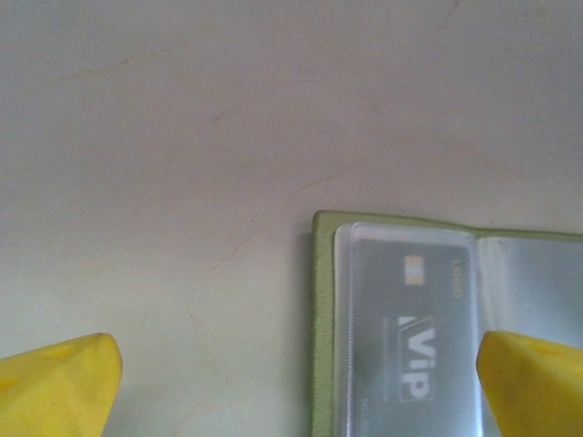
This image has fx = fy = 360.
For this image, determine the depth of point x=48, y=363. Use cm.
Point x=48, y=363 sits about 7.4 centimetres away.
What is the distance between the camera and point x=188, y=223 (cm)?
Looks like 13.8 centimetres.
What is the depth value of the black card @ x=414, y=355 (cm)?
About 13.7 centimetres.
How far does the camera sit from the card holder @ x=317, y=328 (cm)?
13.3 centimetres from the camera.
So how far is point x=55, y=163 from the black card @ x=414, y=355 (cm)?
Just about 15.4 centimetres.
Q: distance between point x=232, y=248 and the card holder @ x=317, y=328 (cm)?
I'd say 4.4 centimetres.
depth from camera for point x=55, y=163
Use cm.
About 13.1 centimetres.
